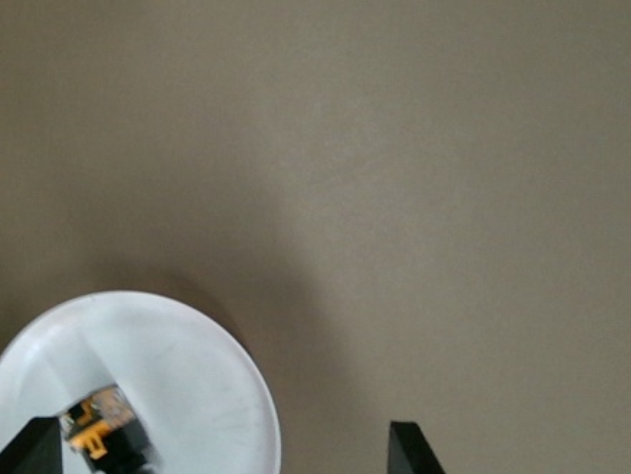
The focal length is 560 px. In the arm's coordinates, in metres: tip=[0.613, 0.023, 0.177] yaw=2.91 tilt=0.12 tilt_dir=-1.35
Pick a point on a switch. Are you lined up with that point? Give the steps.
Switch: pixel (110, 445)
Spot straight below the gripper: (262, 324)
Offset right in the picture ~ -0.086 m
Offset up in the picture ~ -0.062 m
Picture right, in the arm's axes = (cos(yaw), sin(yaw)) = (cos(2.91), sin(2.91)) = (-0.973, 0.230)
Picture up, in the arm's axes = (-sin(yaw), cos(yaw)) = (-0.230, -0.973)
Move = offset right * picture right + offset up * picture up = -0.086 * (-0.973, 0.230) + (-0.062) * (-0.230, -0.973) = (0.098, 0.041) m
Goal = tip + move = (0.613, 0.023) + (0.098, 0.041) = (0.711, 0.064) m
Length of the move = sqrt(0.098**2 + 0.041**2) = 0.106 m
Lined up (within 0.02 m)? 0.106 >= 0.02, so no
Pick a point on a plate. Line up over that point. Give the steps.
Plate: pixel (199, 388)
Spot straight below the gripper: (262, 324)
Offset right in the picture ~ -0.040 m
Offset up in the picture ~ -0.039 m
Picture right, in the arm's axes = (cos(yaw), sin(yaw)) = (cos(2.91), sin(2.91)) = (-0.973, 0.230)
Picture up, in the arm's axes = (-sin(yaw), cos(yaw)) = (-0.230, -0.973)
Move = offset right * picture right + offset up * picture up = -0.040 * (-0.973, 0.230) + (-0.039) * (-0.230, -0.973) = (0.048, 0.029) m
Goal = tip + move = (0.613, 0.023) + (0.048, 0.029) = (0.661, 0.052) m
Length of the move = sqrt(0.048**2 + 0.029**2) = 0.056 m
Lined up before moving (within 0.02 m)? 0.056 >= 0.02, so no
